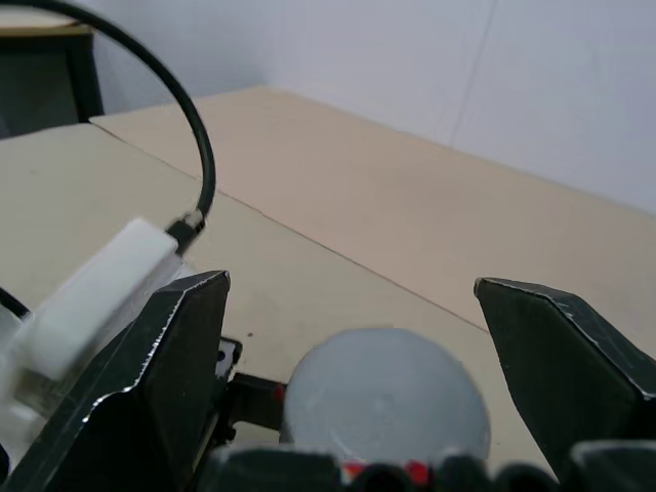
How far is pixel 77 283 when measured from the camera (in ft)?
0.34

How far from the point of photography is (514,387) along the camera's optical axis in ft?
0.28

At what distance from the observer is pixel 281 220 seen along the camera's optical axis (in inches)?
16.44

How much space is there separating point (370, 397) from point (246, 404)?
0.270ft

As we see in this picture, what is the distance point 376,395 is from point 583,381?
52mm

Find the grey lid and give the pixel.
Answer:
(384, 394)

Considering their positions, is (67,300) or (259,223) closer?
(67,300)

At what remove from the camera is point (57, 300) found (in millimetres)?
99

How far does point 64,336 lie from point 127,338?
0.145ft

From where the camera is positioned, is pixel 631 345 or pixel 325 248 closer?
pixel 631 345

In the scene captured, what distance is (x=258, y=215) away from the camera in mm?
421

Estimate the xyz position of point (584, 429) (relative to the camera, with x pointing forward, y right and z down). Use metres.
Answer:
(0.065, 0.043, 0.030)

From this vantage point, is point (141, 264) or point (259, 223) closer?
point (141, 264)

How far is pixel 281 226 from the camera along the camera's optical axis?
0.41 m

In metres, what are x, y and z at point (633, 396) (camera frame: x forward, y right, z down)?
(0.057, 0.045, 0.022)

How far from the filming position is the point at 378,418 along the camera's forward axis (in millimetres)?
100

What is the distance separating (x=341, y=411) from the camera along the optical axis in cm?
10.1

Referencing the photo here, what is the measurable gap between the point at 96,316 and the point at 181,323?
0.04 meters
